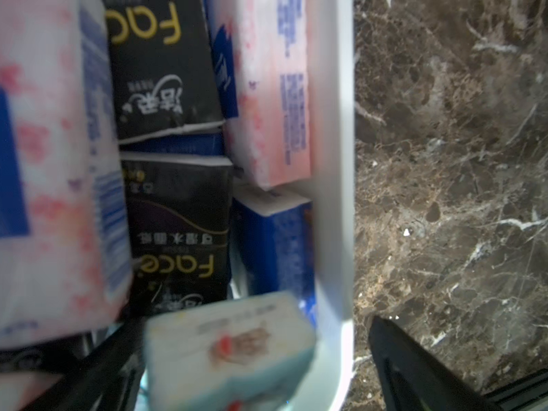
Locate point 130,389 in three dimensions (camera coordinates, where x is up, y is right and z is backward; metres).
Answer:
(-0.063, -0.052, -0.082)

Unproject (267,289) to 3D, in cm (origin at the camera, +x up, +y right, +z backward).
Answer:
(-3.4, -0.3, -10.1)

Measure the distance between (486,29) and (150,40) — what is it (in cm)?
23.7

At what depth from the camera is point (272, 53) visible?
0.256ft

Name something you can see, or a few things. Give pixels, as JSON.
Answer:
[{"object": "packs", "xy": [14, 177]}]

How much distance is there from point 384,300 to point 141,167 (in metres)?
0.219

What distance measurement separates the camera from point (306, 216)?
0.320 ft

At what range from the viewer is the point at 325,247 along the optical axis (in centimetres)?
10.6

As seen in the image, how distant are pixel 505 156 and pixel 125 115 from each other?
0.296 m

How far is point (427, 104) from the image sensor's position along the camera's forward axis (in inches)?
6.96

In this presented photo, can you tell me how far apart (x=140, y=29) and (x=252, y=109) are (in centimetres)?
3.9

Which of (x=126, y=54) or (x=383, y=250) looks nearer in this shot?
(x=126, y=54)

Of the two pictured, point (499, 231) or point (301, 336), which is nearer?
point (301, 336)

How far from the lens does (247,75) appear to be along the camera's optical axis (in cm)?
7.8

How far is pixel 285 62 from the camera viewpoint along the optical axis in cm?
8.0

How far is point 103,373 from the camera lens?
66 mm

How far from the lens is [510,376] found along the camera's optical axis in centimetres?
33.1

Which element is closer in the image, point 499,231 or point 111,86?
point 111,86
